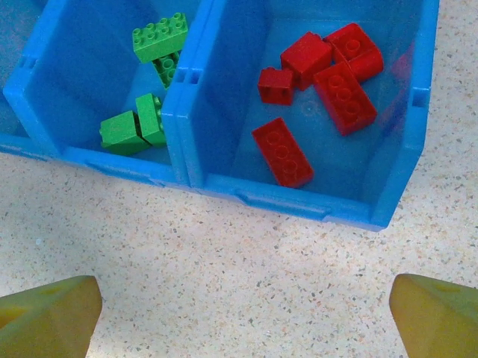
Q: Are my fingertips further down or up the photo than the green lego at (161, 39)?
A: The fingertips are further down in the photo.
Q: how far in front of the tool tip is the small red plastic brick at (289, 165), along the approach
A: 17.2 centimetres from the fingertips.
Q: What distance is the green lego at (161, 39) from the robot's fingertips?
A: Roughly 29.8 centimetres.
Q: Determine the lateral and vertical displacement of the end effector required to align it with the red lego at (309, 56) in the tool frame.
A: 6.4 centimetres right and 5.7 centimetres up, then it's aligned.
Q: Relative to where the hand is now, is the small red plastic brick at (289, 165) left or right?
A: That's right.
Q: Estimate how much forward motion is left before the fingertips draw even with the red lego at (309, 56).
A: Around 23.4 centimetres to go.
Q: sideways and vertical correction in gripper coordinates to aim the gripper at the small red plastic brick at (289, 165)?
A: To center the small red plastic brick at (289, 165) on the tool axis, the gripper moves 4.2 centimetres right and 3.0 centimetres down.
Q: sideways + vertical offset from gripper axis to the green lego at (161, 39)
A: The sideways and vertical offset from the gripper's axis to the green lego at (161, 39) is 8.6 centimetres left and 7.2 centimetres up.
